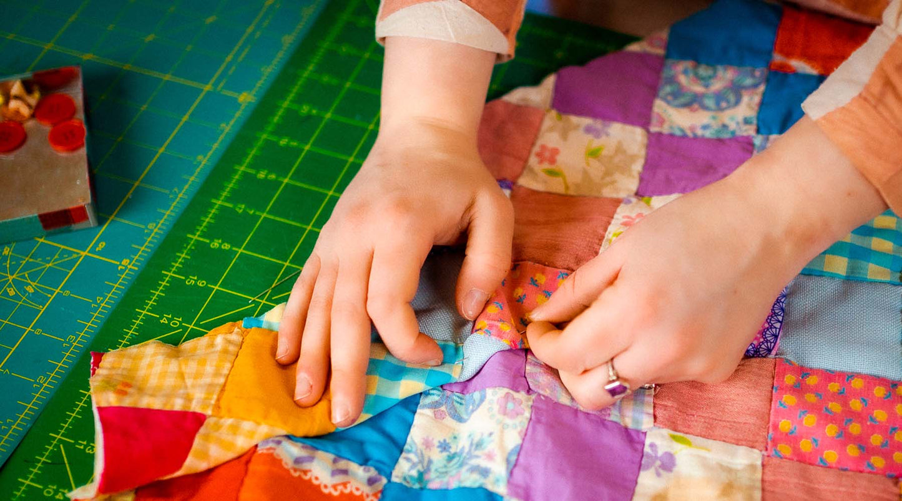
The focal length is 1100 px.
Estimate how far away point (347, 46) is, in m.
0.776
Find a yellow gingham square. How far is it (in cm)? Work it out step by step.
Location: (168, 374)
Edge pixels: (92, 390), (235, 358)
Size in the image = sqrt((235 - 92)**2 + (390 - 358)**2) = 147 px
Actual size ~ 7.4 cm
Distance from the camera = focal length * actual size / size in the image = 1100 * 7.4 / 147 = 55.4 cm
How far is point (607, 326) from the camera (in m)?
0.512
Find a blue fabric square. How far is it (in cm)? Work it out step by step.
Location: (372, 438)
Edge pixels: (292, 439), (412, 424)
Size in the image = sqrt((412 - 292)**2 + (439 - 424)**2) = 121 px
Actual size ~ 6.0 cm
Distance from the camera = focal length * actual size / size in the image = 1100 * 6.0 / 121 = 54.5 cm
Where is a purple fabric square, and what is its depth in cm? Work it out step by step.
Location: (689, 162)
Edge pixels: (640, 175), (754, 147)
Size in the image = sqrt((754 - 640)**2 + (175 - 147)**2) = 117 px
Actual size ~ 7.2 cm
Distance from the camera = focal length * actual size / size in the image = 1100 * 7.2 / 117 = 67.7 cm
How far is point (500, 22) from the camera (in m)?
0.628
